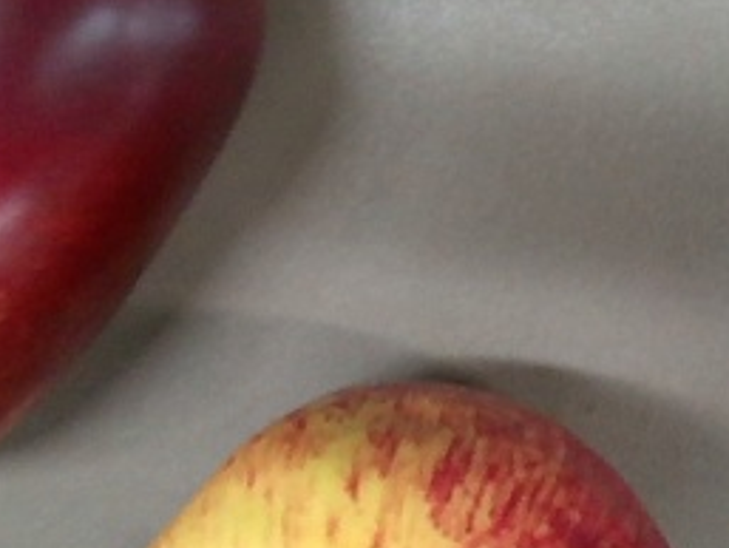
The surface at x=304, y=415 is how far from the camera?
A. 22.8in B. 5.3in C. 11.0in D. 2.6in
B

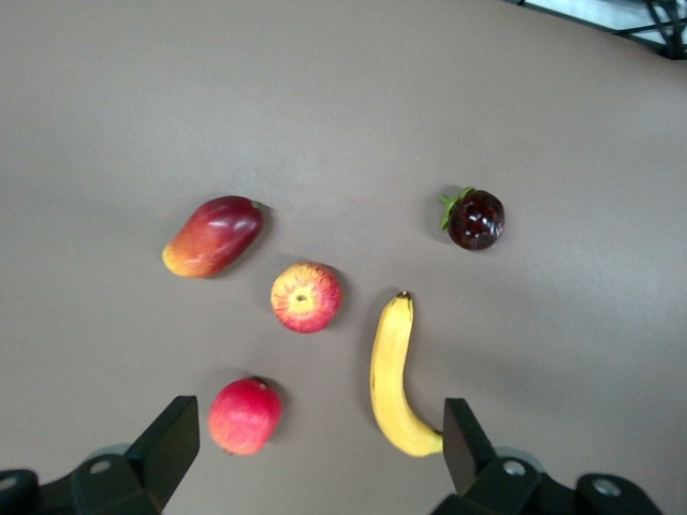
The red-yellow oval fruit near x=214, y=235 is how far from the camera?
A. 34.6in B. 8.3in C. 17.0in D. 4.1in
C

